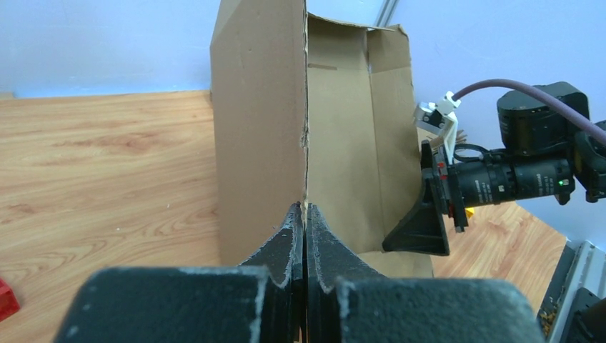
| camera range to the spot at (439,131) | 34.7cm |
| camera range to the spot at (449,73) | 80.6cm |
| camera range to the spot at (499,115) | 31.9cm |
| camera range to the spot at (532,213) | 73.3cm |
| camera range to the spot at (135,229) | 35.8cm |
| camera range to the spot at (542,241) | 61.6cm |
